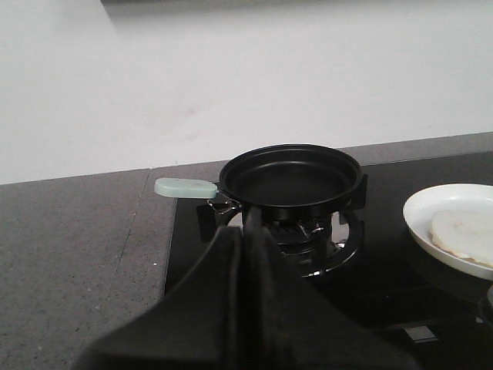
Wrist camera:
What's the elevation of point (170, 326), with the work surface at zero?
~23.1 cm.
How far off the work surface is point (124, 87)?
~15.4 cm.
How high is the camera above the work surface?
~27.9 cm.
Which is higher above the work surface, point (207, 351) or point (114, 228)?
Point (207, 351).
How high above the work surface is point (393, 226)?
~0.0 cm.
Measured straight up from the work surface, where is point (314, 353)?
~23.0 cm.
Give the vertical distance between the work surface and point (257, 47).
~20.1 cm.
